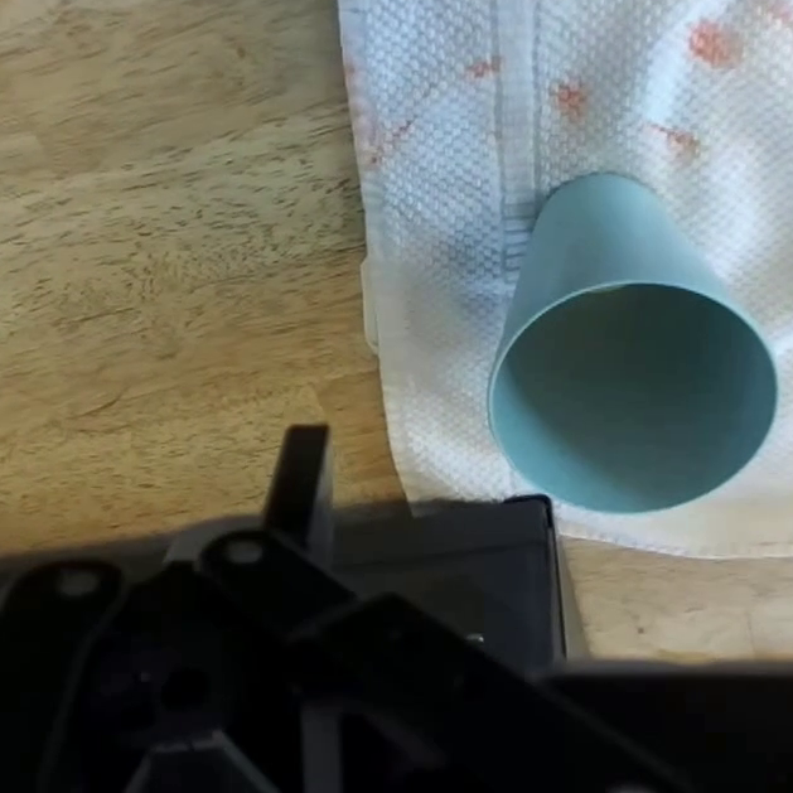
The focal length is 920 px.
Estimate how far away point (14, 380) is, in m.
0.478
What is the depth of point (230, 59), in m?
0.379
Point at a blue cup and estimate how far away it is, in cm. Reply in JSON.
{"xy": [636, 375], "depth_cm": 35.3}
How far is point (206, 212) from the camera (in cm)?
41.7
